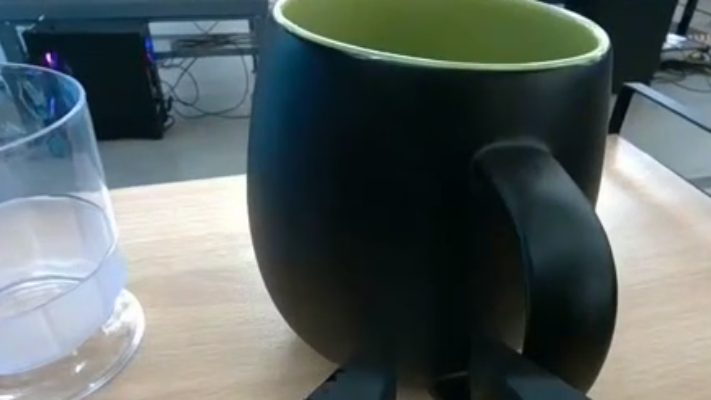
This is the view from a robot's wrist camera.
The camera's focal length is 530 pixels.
### Seen from behind a backlit sign showing this photo, does the dark mug appear to the right or left of the cup?
Left.

### When a scanner sweeps this picture from top to bottom, does it reach the dark mug earlier than the cup?
Yes.

### To bring the cup and the gripper together by moving only the gripper, which way should it go in the camera view: left or right?
Left.

### In a NumPy image array indexed as img[row, col] with row 0 at the top, is the row index of the cup larger than that of the dark mug?
Yes.

